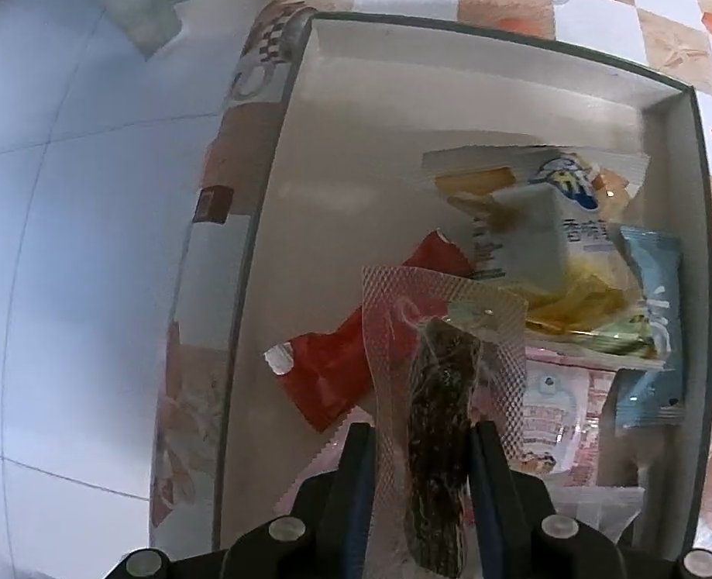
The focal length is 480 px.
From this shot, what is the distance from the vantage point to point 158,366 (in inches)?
29.60

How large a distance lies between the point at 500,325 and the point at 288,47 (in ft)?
0.64

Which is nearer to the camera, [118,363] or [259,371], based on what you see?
[259,371]

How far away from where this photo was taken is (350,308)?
0.20 m

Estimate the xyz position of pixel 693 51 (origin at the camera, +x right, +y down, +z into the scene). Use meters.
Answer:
(0.212, -0.163, 0.226)

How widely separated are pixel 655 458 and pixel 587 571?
0.16 m

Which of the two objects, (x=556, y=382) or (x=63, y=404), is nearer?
(x=556, y=382)

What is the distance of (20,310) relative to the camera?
814 mm

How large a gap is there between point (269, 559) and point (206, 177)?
200 mm

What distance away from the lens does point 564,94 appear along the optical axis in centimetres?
21.7

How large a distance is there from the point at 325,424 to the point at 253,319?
0.05 meters

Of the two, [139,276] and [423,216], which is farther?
[139,276]

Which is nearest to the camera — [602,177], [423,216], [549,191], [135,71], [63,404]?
[549,191]

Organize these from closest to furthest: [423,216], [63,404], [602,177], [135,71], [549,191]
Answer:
[549,191]
[602,177]
[423,216]
[63,404]
[135,71]

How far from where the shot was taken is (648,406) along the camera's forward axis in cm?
17.5

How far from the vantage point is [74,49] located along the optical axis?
3.135 ft

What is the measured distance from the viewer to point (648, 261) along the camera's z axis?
0.19 meters

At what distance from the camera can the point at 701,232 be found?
174 millimetres

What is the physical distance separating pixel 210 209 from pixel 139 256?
667 mm

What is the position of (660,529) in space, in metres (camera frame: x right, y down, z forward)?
(0.135, 0.109, 0.164)

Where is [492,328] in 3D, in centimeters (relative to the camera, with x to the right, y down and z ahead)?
(3.6, 1.0, 12.4)

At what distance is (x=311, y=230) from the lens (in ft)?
0.69

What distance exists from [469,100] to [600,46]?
0.10 meters
